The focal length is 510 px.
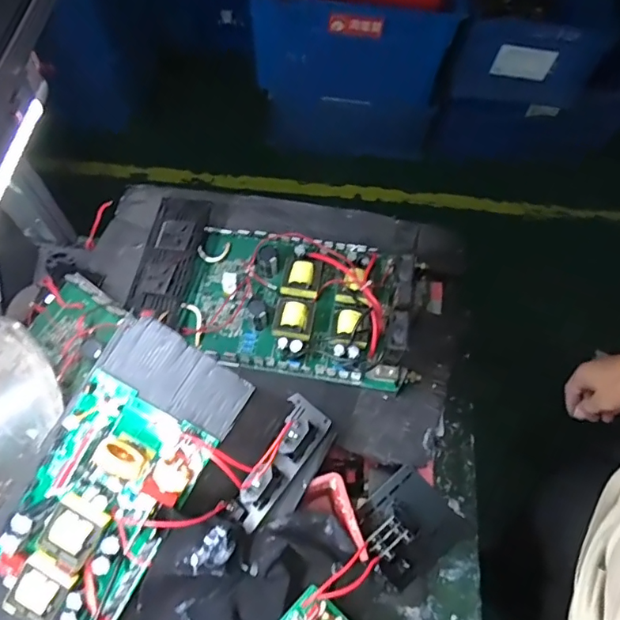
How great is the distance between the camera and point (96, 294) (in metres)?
0.589

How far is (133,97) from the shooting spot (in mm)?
2262

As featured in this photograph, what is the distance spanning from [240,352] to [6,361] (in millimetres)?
238

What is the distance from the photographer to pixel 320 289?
24.63 inches

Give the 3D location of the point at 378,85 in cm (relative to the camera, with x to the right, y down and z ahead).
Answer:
(23.0, -75.3, 169.9)

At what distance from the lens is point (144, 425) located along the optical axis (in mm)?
461

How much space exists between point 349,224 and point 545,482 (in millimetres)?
423

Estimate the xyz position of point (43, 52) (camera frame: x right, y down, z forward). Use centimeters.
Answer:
(-104.1, -100.7, 197.9)

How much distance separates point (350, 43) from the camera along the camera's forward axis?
1590 mm

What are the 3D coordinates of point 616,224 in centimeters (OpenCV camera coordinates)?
(106.8, -29.6, 176.2)

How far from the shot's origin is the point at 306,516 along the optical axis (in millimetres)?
511

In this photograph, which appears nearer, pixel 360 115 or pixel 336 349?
pixel 336 349

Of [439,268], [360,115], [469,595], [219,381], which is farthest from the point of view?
[360,115]

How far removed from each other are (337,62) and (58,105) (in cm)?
120.9

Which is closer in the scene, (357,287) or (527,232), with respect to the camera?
(357,287)

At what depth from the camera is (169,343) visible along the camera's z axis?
460mm

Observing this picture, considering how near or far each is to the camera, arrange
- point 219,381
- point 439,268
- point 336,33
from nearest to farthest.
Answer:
point 219,381
point 439,268
point 336,33

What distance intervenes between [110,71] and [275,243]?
189.7cm

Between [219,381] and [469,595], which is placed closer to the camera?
[219,381]

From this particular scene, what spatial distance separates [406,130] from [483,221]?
0.437 metres

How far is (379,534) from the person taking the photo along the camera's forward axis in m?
0.514

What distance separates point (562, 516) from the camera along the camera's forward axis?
64.1 cm

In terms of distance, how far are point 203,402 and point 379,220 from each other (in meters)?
0.371
